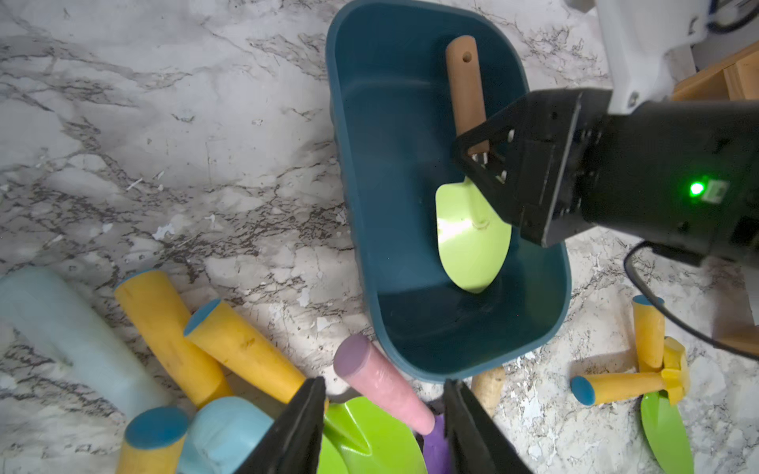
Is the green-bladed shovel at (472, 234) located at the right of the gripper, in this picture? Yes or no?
yes
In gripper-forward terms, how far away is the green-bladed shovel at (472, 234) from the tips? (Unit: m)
0.139 metres
